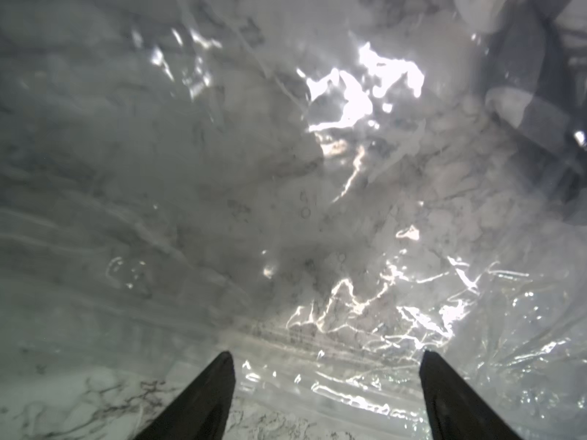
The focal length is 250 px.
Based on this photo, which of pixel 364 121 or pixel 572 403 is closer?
pixel 364 121

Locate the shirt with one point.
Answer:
(573, 113)

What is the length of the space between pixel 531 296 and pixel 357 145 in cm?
17.2

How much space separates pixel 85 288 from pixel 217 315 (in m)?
0.053

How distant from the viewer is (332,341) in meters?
0.136

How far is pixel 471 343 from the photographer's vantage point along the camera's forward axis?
0.507ft

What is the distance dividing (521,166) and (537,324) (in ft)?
0.381

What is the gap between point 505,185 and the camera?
0.146m

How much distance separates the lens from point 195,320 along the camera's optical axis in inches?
4.83

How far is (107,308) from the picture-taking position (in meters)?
0.116

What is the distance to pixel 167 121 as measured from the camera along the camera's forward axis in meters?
0.112

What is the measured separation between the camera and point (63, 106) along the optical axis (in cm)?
10.6

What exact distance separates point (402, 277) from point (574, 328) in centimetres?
17.7

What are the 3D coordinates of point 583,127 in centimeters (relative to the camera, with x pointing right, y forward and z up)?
(20.8, 15.1, 6.3)

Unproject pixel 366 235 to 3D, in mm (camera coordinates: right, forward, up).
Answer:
(42, 133, -8)

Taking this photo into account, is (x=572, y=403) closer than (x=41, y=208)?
No

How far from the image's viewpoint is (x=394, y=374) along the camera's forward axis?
146 mm

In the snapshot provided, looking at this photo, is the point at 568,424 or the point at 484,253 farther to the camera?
the point at 568,424
